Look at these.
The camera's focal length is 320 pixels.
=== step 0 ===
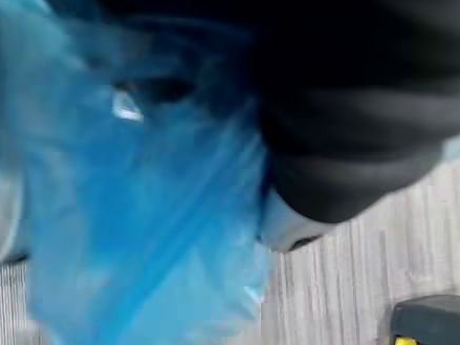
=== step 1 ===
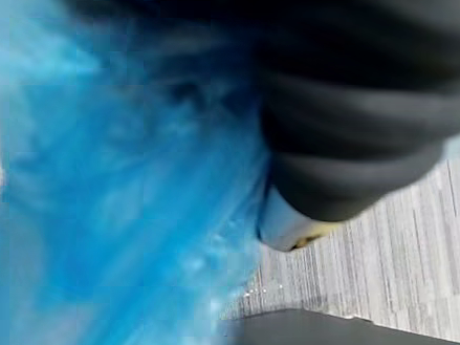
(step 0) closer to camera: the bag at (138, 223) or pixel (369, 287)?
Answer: the bag at (138, 223)
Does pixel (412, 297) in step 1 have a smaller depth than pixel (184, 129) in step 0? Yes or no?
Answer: no
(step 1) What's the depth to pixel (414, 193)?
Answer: 36.1 in
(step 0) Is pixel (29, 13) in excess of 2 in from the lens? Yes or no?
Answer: yes
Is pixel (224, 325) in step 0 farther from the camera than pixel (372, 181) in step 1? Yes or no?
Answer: yes
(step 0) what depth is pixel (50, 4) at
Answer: 2.7 in
